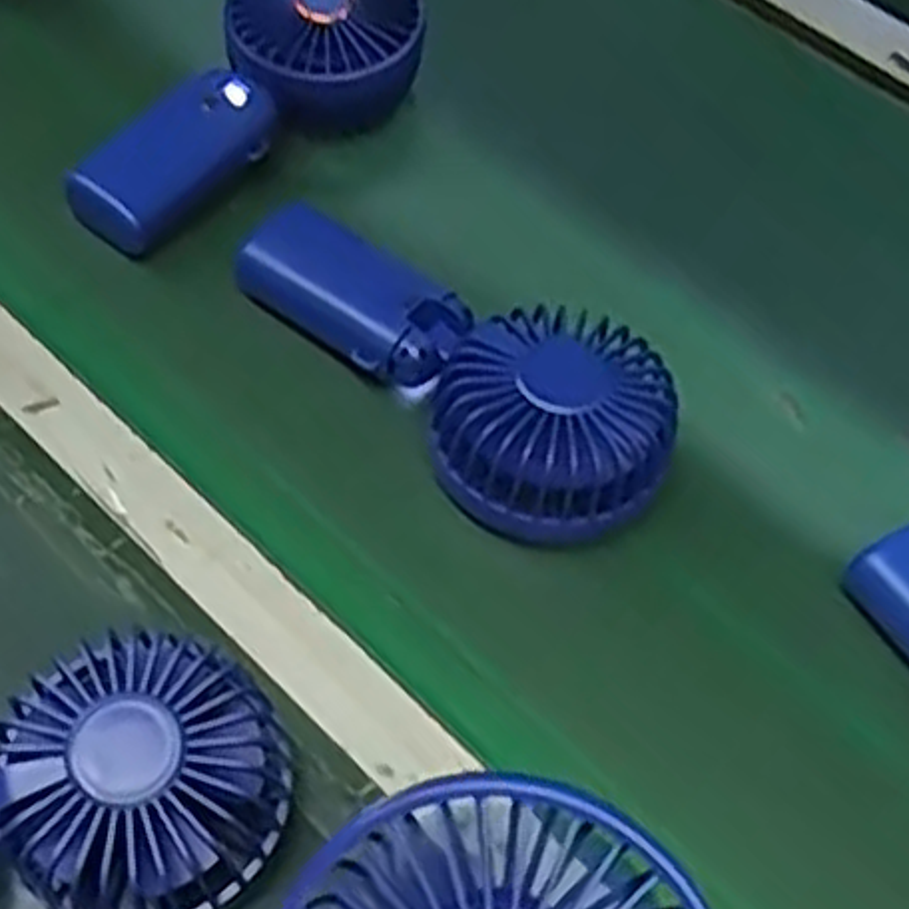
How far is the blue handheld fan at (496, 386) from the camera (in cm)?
48.7
